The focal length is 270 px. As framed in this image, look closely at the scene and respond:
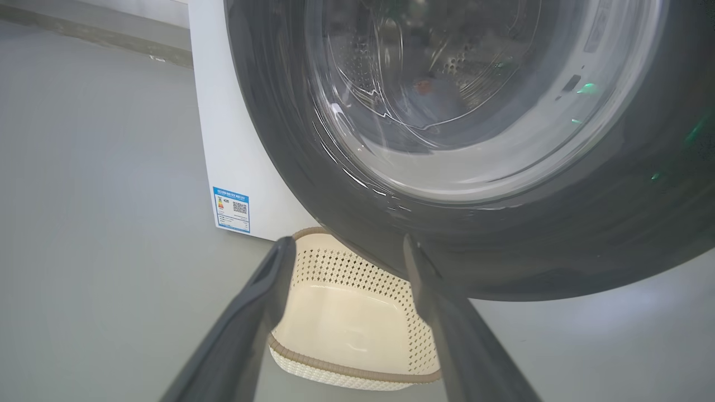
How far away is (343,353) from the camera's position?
1.522 ft

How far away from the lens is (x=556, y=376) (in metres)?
0.512

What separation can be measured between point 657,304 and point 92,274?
1.387m

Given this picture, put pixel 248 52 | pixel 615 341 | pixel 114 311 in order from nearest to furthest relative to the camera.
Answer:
1. pixel 248 52
2. pixel 114 311
3. pixel 615 341

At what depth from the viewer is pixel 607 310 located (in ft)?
2.247

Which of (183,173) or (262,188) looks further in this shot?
(183,173)

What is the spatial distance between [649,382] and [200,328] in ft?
3.034

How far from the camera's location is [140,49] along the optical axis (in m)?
0.899

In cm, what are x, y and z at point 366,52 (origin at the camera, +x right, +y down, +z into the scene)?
(1.1, -18.6, 35.2)

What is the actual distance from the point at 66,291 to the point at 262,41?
511 millimetres

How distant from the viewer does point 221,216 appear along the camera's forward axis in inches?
21.17

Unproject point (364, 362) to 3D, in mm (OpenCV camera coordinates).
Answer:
(11, 285, 459)

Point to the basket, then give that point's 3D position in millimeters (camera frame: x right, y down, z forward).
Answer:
(346, 313), at (-22, 228, 521)

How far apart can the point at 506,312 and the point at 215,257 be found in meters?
0.630

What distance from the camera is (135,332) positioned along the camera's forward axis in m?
0.405

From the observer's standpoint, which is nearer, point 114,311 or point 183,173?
point 114,311

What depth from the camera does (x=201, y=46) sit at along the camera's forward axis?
0.338 m

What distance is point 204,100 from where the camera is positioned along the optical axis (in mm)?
380
